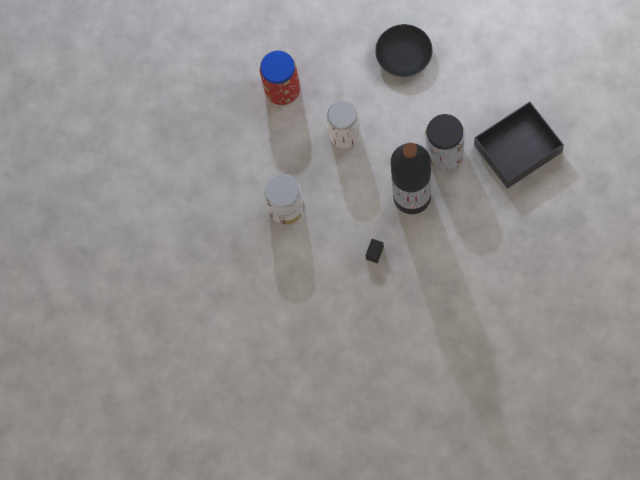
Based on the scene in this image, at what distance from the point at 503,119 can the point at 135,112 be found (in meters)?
0.87

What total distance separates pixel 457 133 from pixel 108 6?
940 millimetres

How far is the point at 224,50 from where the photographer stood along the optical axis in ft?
13.47

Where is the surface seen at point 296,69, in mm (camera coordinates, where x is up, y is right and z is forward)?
(393, -54, 3950)

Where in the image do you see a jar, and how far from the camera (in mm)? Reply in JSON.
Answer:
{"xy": [343, 124], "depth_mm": 3889}

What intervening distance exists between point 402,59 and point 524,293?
2.099 feet

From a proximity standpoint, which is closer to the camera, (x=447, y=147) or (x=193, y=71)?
(x=447, y=147)

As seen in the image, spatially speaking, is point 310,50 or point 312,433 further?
point 310,50

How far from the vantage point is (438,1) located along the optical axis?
4108mm

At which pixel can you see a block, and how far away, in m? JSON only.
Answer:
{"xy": [374, 251], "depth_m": 3.891}

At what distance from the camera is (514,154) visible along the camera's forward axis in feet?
13.04

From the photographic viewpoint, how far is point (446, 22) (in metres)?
4.09

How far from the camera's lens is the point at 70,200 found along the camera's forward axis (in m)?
4.02

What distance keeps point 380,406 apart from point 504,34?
0.95 metres

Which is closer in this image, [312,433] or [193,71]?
[312,433]

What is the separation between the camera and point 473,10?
409.5 centimetres

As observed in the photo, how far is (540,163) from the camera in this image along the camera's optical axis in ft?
12.92

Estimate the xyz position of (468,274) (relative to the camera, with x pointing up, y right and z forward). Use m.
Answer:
(-0.079, 0.338, 3.898)

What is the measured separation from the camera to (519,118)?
400.0 centimetres
